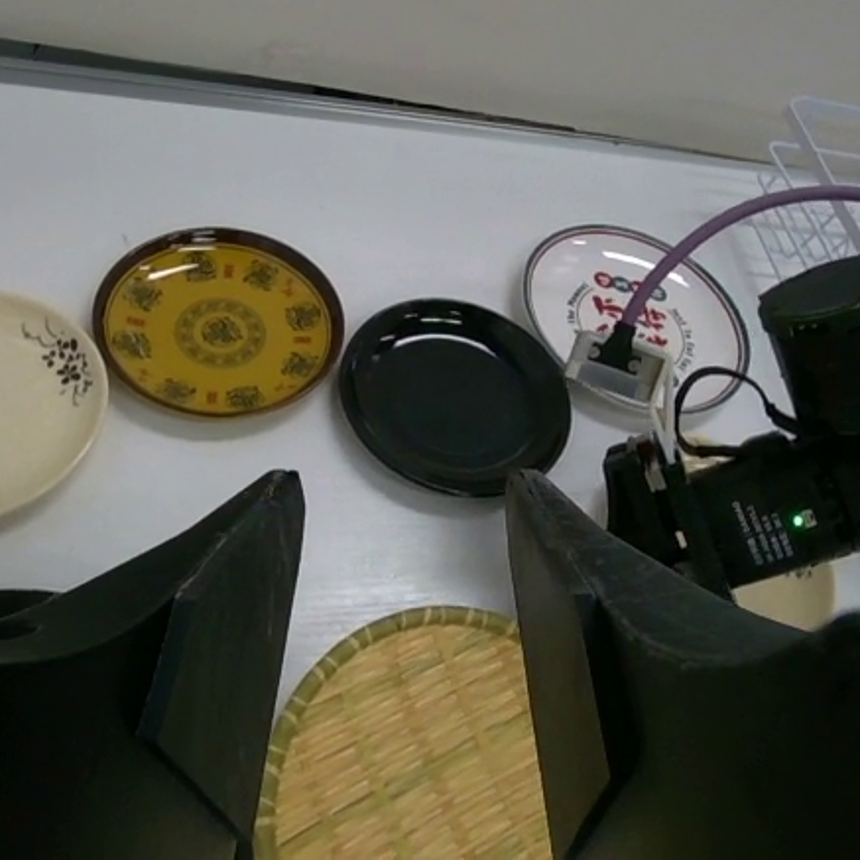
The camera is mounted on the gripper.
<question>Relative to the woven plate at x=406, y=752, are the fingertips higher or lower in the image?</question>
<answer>Higher</answer>
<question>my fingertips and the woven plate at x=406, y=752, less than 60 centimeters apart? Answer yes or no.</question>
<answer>Yes</answer>
